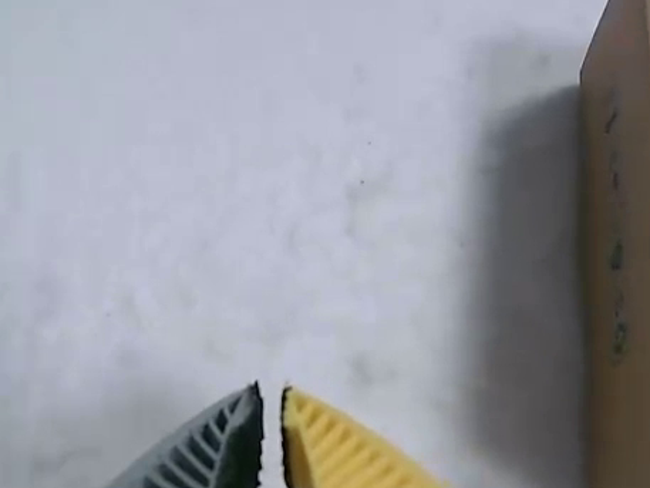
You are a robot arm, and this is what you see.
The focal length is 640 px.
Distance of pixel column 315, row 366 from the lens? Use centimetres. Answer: 18.6
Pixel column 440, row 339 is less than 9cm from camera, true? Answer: No
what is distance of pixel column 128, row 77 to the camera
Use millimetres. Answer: 248
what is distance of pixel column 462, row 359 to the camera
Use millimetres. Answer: 190
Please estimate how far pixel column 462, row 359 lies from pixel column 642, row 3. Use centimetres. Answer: 11.4
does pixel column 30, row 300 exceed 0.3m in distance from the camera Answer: No
